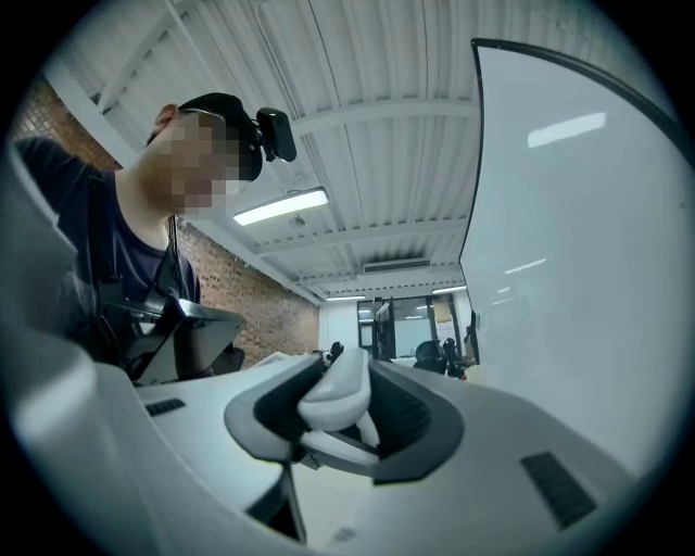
hey which is further back, pixel (333, 354) or pixel (400, 162) -> pixel (333, 354)
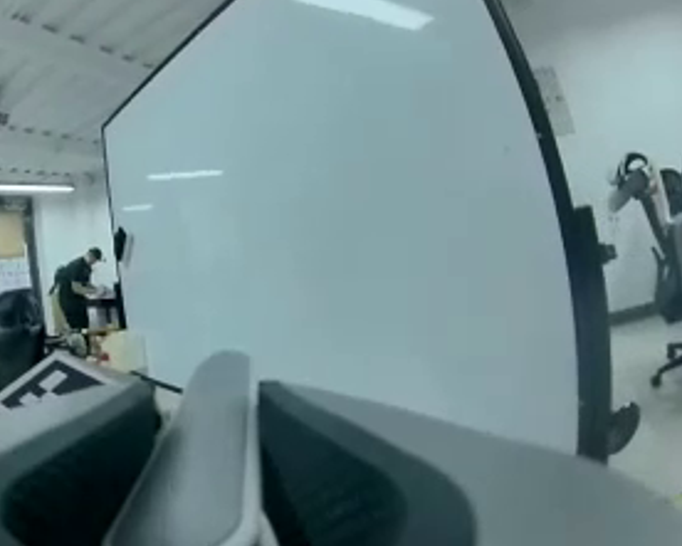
hey which is further back, pixel (35, 92) or pixel (379, 72) -> pixel (35, 92)
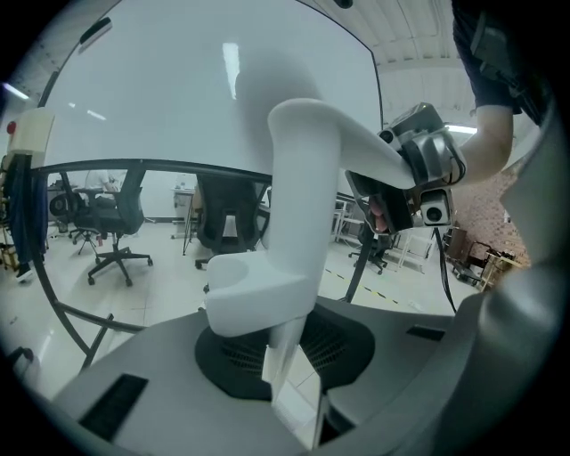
hey which is further back, pixel (349, 215) or pixel (184, 229) -> pixel (349, 215)
